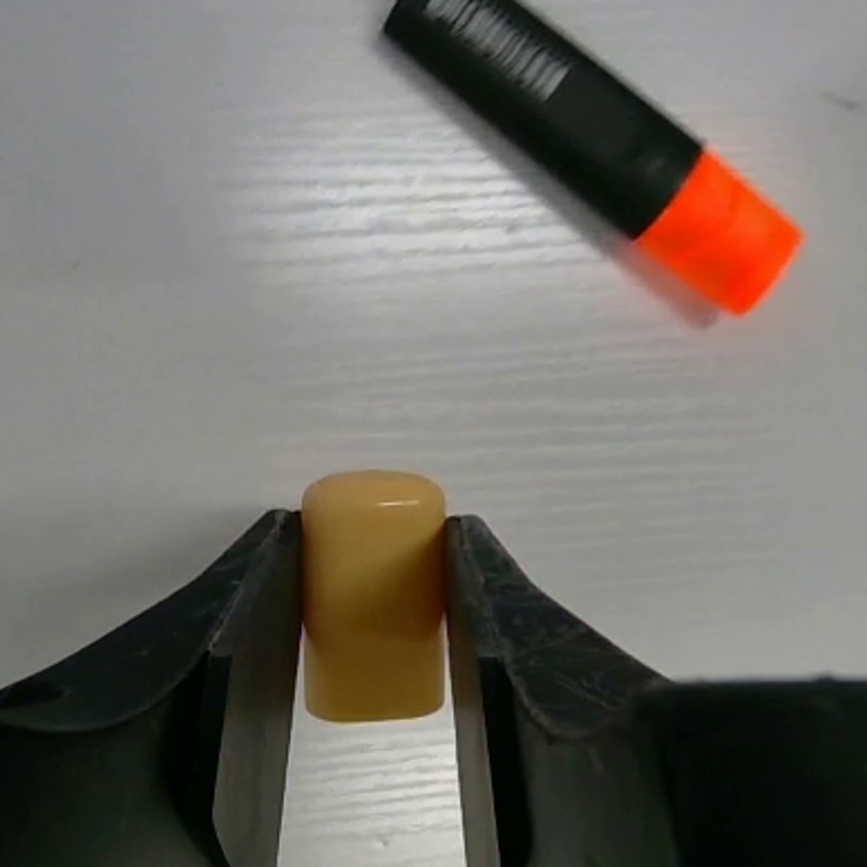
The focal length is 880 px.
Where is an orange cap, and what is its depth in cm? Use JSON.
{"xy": [722, 237], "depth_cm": 19.3}
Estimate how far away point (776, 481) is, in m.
0.22
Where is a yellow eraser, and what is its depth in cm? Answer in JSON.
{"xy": [374, 550], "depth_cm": 13.9}
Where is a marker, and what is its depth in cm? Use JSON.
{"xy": [597, 137], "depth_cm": 18.7}
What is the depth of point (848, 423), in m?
0.22
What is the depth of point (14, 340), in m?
0.18
